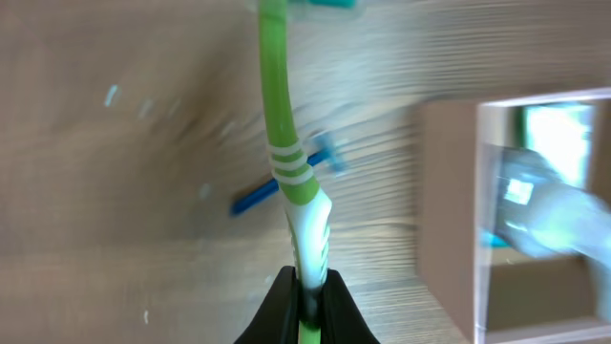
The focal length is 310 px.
Find the distance between the blue razor located at x=258, y=195 and the camera. Measure in centimeters. Number only. 29.3
Of the spot at x=263, y=178 and the spot at x=390, y=321, which is a longer way from the camera? spot at x=390, y=321
How far is the spot at x=218, y=307 from me, looking through this camera (centimeters)? Number only. 32.3
How far away from the viewer does the spot at x=165, y=105 sit (centimeters)? Number only. 27.2
Say the depth of the spot at x=22, y=125. Measure in centimeters. Number only. 26.6
Let me know the depth of the spot at x=369, y=188. Measure in centimeters. Number only. 30.6
